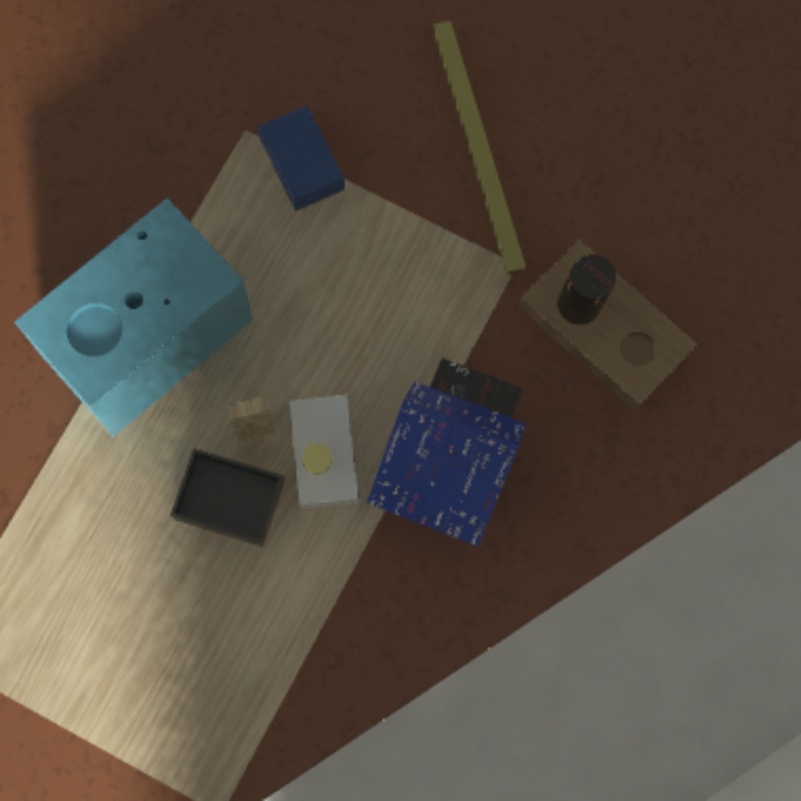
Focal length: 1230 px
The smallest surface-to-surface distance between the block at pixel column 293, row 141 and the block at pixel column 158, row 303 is 7.8 cm.
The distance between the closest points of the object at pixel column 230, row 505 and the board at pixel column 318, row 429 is 0.9 cm.
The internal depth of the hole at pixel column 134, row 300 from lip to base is 2.2 cm.
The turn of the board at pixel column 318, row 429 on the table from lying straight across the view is 83 degrees.
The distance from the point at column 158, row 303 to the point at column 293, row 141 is 17.9 cm.
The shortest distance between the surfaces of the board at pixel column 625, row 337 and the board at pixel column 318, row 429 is 14.4 cm.
